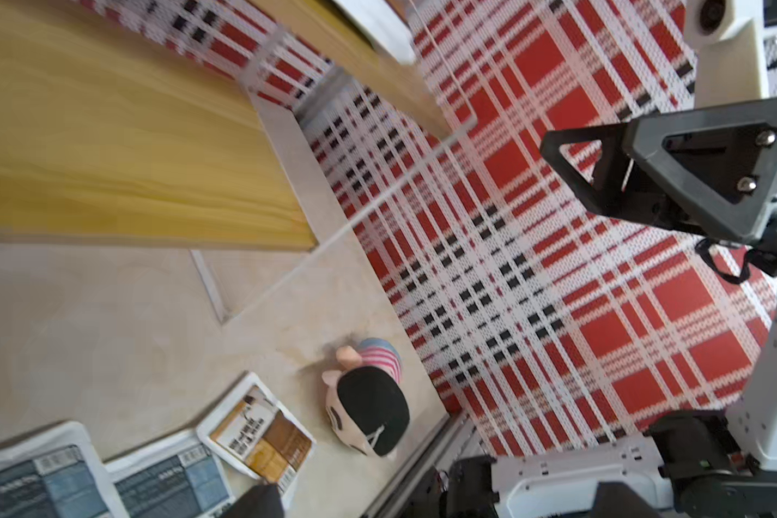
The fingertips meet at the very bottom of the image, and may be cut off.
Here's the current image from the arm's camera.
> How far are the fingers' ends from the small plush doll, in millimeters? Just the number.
379
